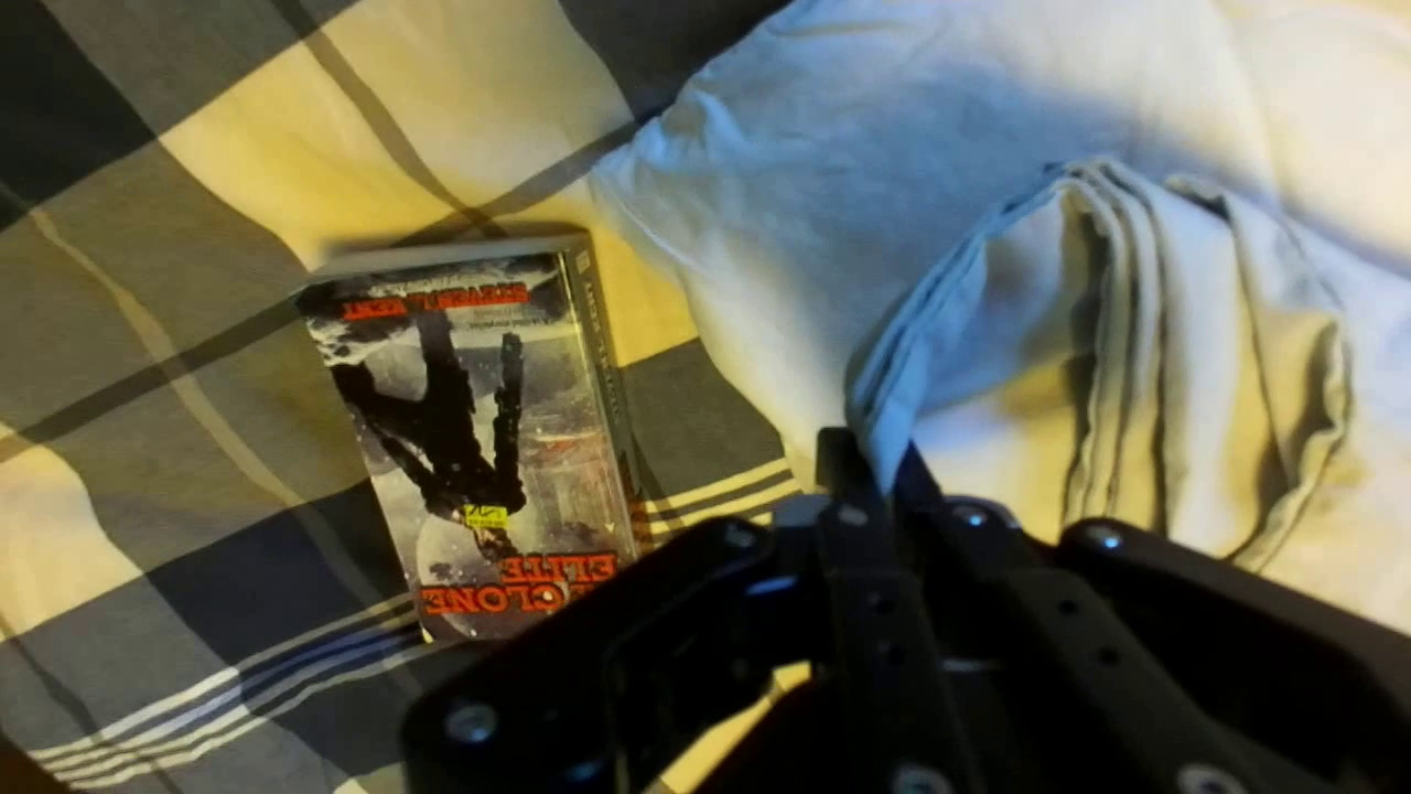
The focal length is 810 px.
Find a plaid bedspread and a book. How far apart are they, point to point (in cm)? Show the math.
Plaid bedspread: at (243, 136), depth ~ 29.1 cm
Book: at (458, 329), depth ~ 30.0 cm
Gap across the image ~ 10.1 cm
Depth gap = 30.0 - 29.1 = 0.9 cm
Straight-line distance = sqrt(gap across the image**2 + depth gap**2) = sqrt(10.1**2 + 0.9**2) = 10.1 cm
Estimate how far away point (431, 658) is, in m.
0.380
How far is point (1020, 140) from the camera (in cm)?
21.7
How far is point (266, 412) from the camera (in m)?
0.348
